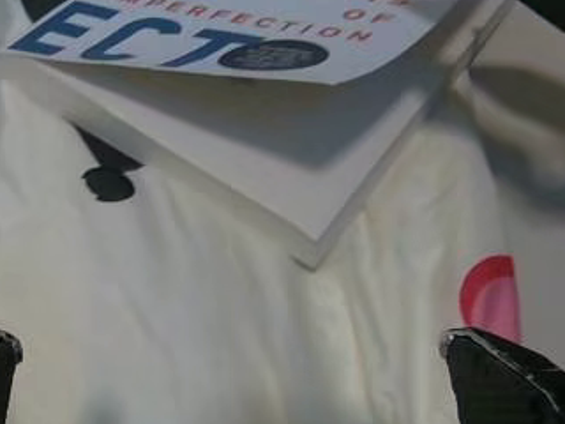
the surface at (553, 66) distance from viewpoint (cm): 34
the surface at (424, 292) distance from lens (cm): 23
the surface at (336, 76) z distance from camera (cm): 22
the surface at (463, 154) z distance from camera (cm): 28
the surface at (233, 331) camera distance (cm): 20
the surface at (355, 320) z-depth (cm): 22
